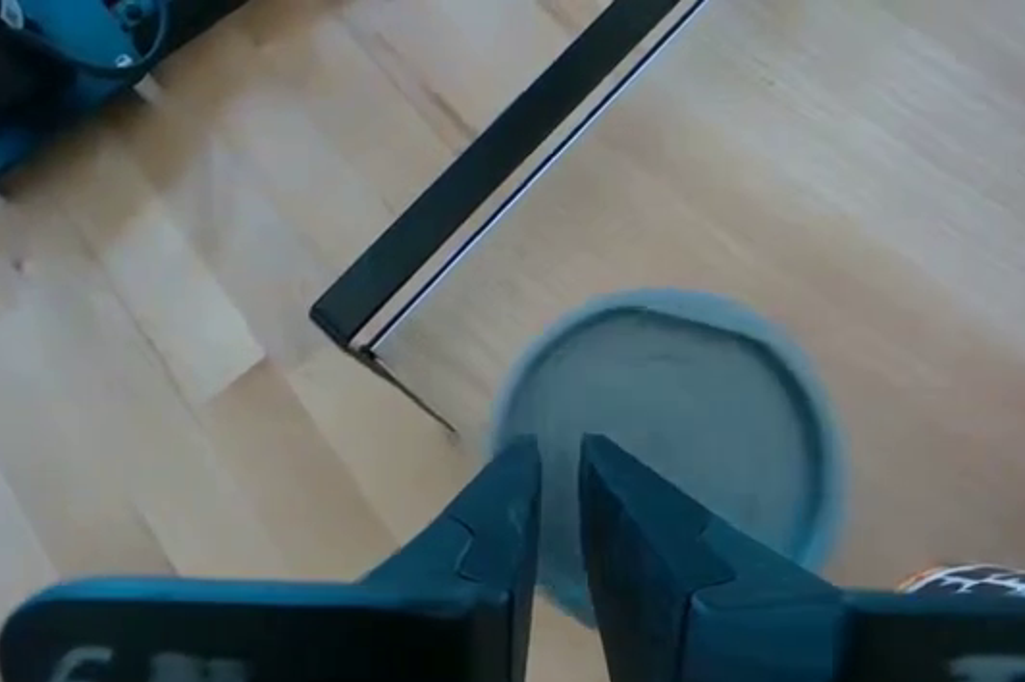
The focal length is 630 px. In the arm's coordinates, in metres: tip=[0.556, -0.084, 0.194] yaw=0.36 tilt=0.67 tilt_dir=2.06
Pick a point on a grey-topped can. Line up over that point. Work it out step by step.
Grey-topped can: at (686, 424)
Spot straight below the gripper: (566, 521)
Gap right in the image ≈ 0.024 m
Gap up in the image ≈ 0.008 m
Image right, in the arm's axes = (cos(yaw), sin(yaw)) = (cos(0.36), sin(0.36)) = (0.936, 0.352)
Image up, in the arm's axes = (-sin(yaw), cos(yaw)) = (-0.352, 0.936)
Move = gap right × image right + gap up × image up = 0.024 × (0.936, 0.352) + 0.008 × (-0.352, 0.936) = (0.020, 0.016) m
Goal = tip + move = (0.556, -0.084) + (0.020, 0.016) = (0.576, -0.068) m
Distance to move = √(0.020² + 0.016²) = 0.026 m
Lined up before moving (within 0.02 m)? 0.026 ≥ 0.02, so no
